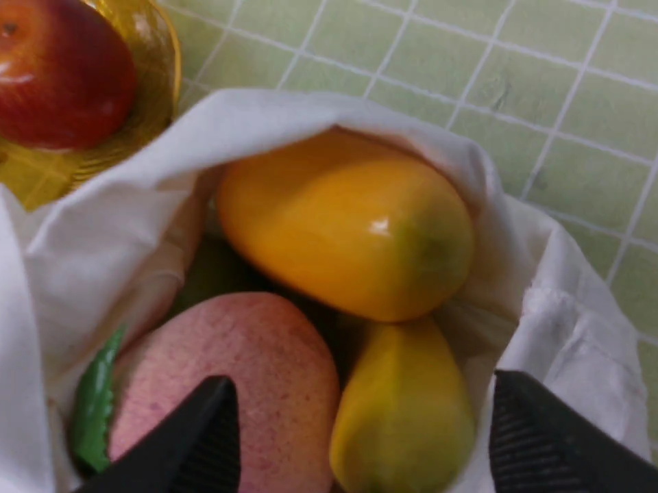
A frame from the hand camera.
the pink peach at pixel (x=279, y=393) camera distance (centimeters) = 17.2
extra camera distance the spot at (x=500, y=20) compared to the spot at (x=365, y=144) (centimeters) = 12.3
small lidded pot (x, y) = Small lidded pot not found
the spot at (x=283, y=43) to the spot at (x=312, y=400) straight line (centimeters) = 21.7
